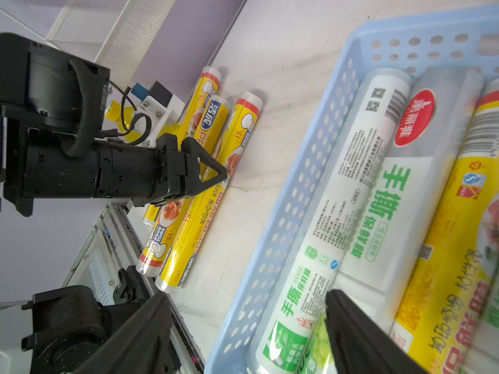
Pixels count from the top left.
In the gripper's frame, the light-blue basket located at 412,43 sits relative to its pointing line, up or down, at eleven centimetres up.
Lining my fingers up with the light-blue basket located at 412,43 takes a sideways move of fourteen centimetres to the right.
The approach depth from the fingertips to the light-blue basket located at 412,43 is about fifteen centimetres.
